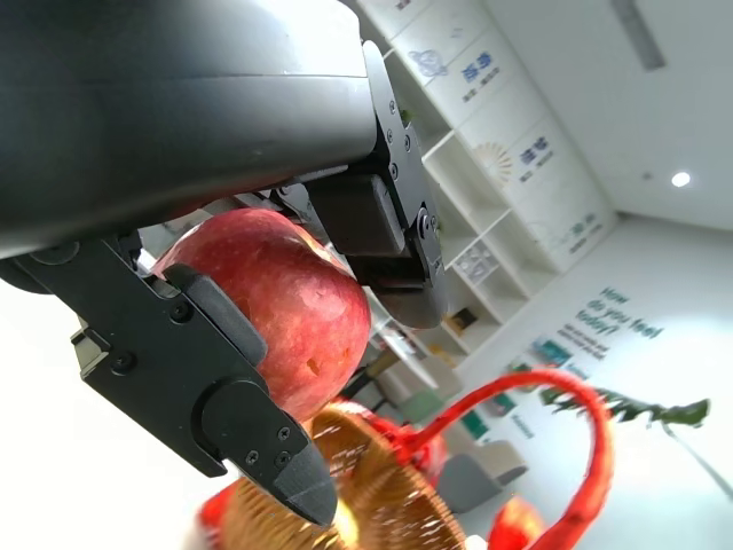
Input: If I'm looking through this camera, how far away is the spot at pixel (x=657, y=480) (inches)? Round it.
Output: 94 in.
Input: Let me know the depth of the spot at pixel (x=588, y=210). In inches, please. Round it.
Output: 153 in.
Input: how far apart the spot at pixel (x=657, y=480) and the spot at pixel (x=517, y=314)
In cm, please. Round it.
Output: 187 cm.
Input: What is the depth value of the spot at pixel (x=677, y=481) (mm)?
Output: 2319 mm.
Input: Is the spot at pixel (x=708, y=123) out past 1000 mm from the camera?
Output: Yes.
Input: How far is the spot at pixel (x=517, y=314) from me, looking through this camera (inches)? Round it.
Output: 161 in.
